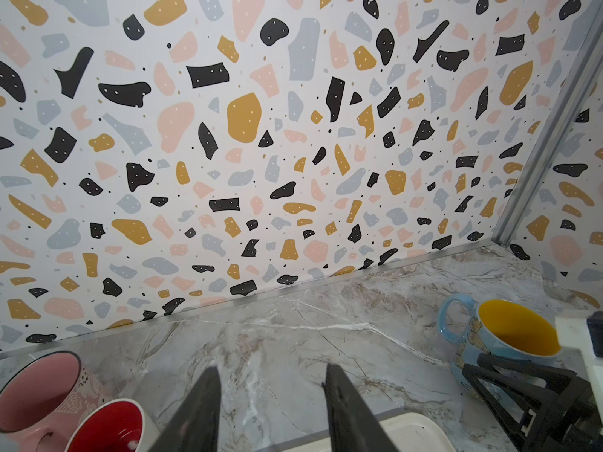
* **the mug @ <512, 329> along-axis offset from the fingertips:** 19.6 centimeters
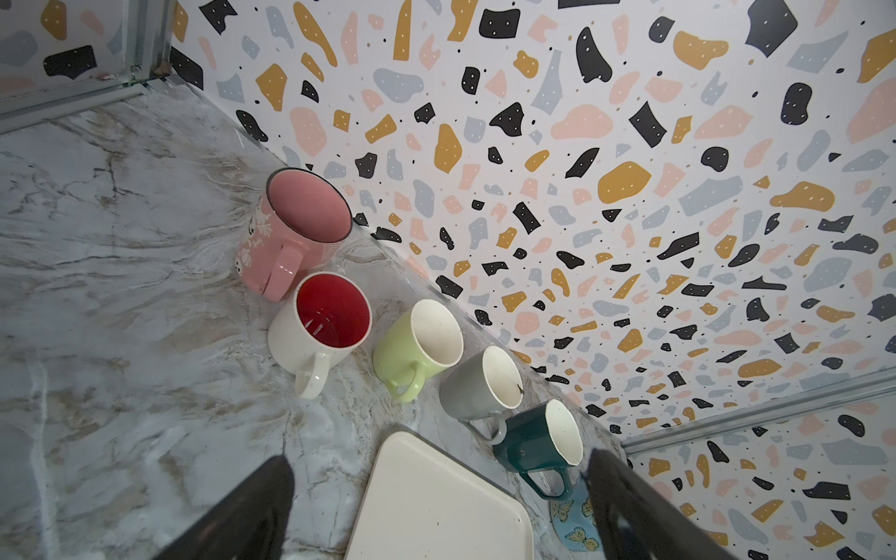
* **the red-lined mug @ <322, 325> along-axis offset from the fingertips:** 25.9 centimeters
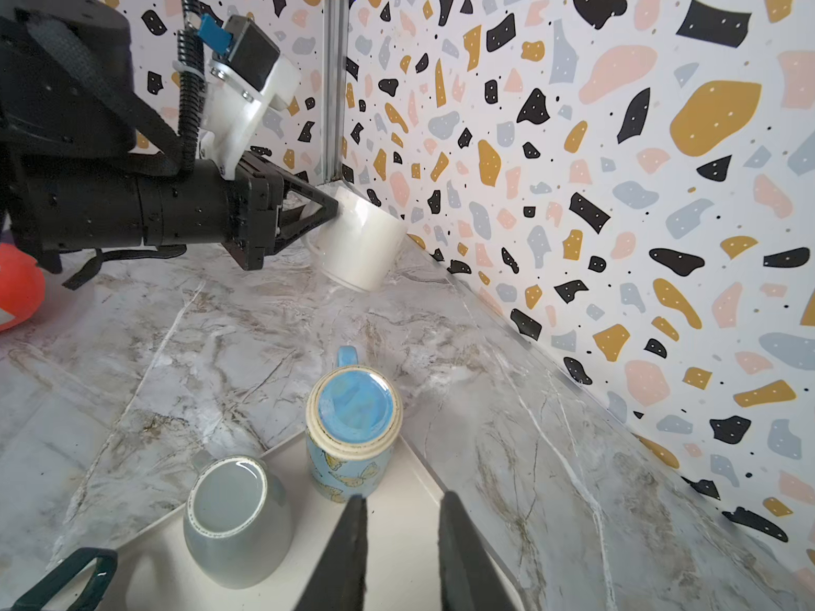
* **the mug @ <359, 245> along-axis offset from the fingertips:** 27.0 centimeters
